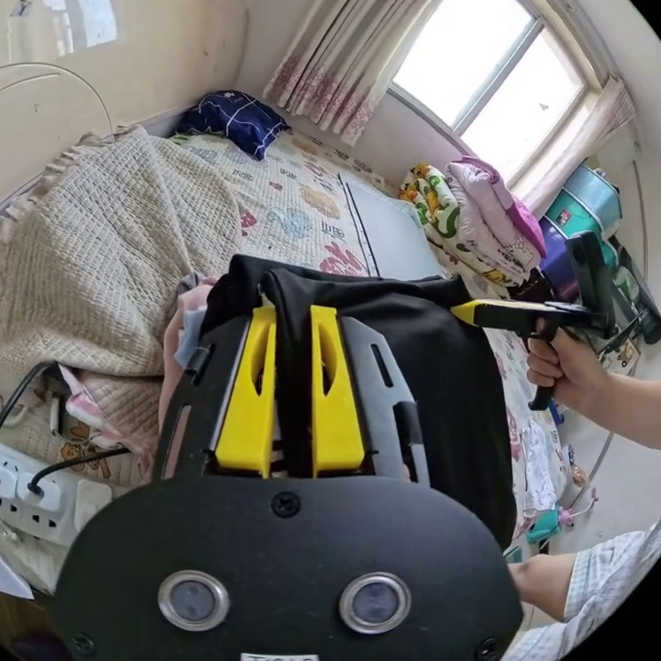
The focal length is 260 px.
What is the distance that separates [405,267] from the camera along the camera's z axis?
1209 mm

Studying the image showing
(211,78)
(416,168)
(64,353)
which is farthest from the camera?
(416,168)

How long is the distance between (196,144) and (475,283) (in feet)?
7.189

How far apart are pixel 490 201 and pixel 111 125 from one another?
2.174m

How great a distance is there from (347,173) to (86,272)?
6.411 feet

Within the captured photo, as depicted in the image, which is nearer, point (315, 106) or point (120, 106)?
point (120, 106)

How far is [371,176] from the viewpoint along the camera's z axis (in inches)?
83.49

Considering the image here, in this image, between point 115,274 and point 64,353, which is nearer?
point 64,353

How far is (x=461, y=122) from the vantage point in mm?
2034

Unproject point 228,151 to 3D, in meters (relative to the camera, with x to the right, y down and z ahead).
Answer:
(-0.457, -0.835, 0.945)

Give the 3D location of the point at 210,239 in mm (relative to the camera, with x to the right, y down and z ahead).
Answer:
(-255, -193, 482)

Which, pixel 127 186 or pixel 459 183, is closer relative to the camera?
pixel 127 186

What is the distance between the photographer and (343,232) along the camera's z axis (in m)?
1.059

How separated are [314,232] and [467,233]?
133.3 cm

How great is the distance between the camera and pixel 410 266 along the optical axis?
49.41 inches

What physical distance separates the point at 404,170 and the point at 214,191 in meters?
2.368

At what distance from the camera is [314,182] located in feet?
4.052

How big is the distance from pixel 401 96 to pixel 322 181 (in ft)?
5.030

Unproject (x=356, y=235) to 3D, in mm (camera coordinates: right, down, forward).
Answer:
(124, -425, 1112)

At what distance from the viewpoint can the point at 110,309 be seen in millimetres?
253

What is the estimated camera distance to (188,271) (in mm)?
398

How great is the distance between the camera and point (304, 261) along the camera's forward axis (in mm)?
784

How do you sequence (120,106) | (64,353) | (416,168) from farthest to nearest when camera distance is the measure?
(416,168)
(120,106)
(64,353)
